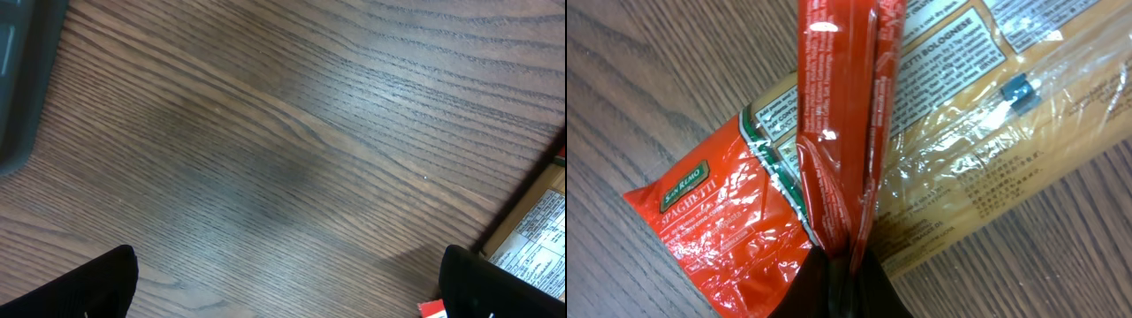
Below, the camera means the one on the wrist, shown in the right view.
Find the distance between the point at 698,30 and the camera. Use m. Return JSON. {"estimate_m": 0.122}
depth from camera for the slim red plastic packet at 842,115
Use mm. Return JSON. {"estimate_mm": 80}
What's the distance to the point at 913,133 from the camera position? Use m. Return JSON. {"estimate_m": 0.087}
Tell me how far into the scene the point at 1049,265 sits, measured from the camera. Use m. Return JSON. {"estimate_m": 0.119}
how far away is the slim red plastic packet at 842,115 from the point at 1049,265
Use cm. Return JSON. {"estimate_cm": 11.1}
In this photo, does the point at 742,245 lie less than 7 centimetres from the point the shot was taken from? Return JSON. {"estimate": false}
